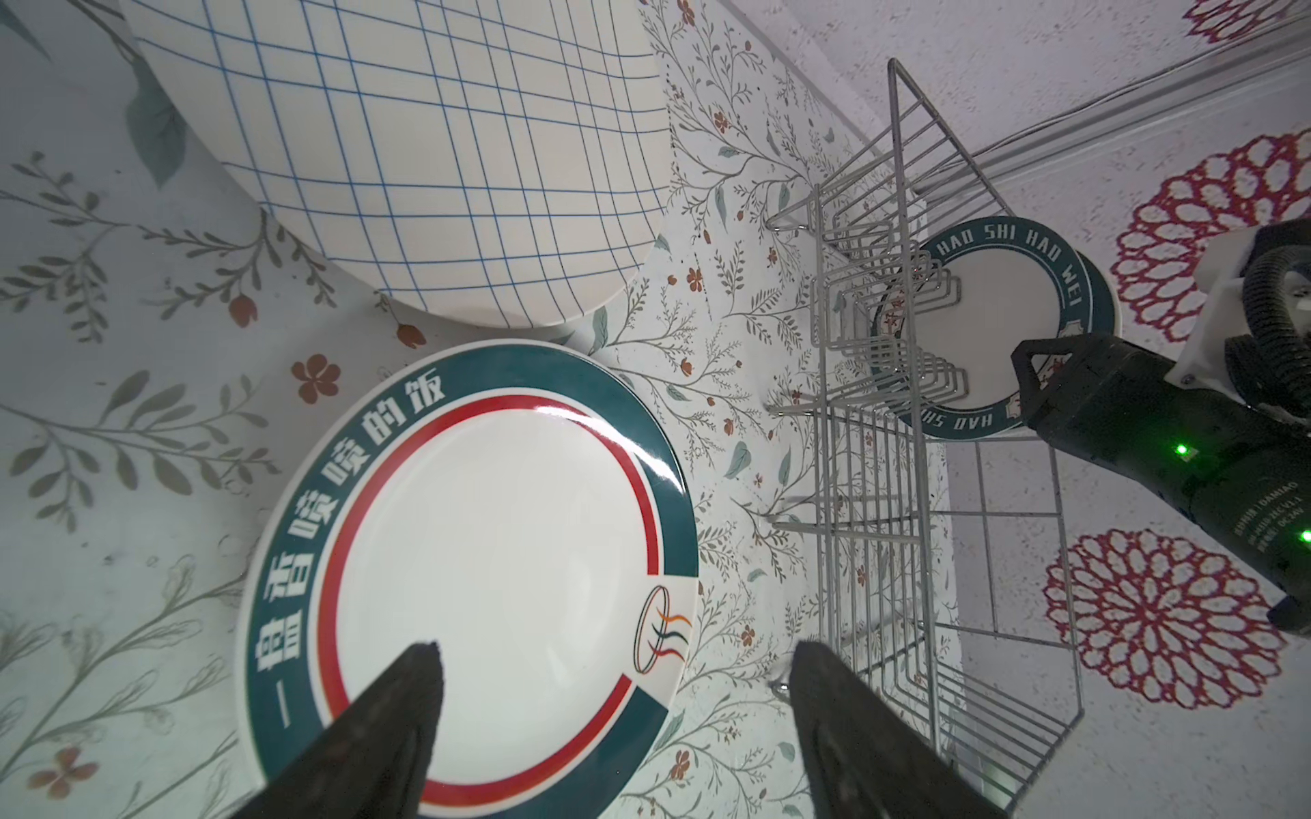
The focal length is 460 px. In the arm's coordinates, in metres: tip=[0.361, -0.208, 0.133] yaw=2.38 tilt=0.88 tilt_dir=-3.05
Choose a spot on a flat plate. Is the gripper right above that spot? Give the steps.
Flat plate: pixel (497, 553)
Spot straight below the gripper: (438, 572)
Offset right in the picture ≈ 0.026 m
Offset up in the picture ≈ 0.004 m
Picture right, in the arm's axes = (cos(yaw), sin(yaw)) = (cos(2.38), sin(2.38)) = (-0.724, 0.690)
Picture up, in the arm's axes = (-sin(yaw), cos(yaw)) = (-0.690, -0.724)
Move = offset right * picture right + offset up * picture up = 0.026 * (-0.724, 0.690) + 0.004 * (-0.690, -0.724) = (-0.022, 0.015) m
New position = tip + move = (0.361, -0.208) + (-0.022, 0.015) = (0.339, -0.193) m
Distance to move = sqrt((-0.022)^2 + 0.015^2) = 0.027 m
Lined up (within 0.02 m)? 0.027 >= 0.02, so no
